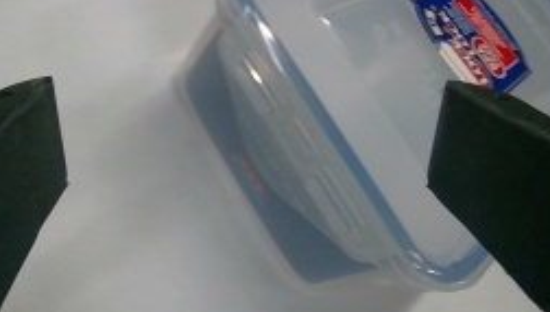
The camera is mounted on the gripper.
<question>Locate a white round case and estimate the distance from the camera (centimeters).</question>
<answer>Not in view</answer>
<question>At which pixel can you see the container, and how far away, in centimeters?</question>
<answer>(398, 75), 17cm</answer>
